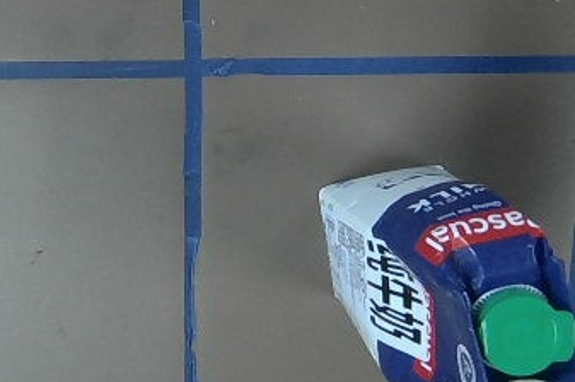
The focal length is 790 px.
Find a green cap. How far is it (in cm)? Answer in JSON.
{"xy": [524, 335], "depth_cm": 29.3}
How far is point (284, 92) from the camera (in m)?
0.462
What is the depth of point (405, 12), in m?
0.455
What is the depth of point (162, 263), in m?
0.482
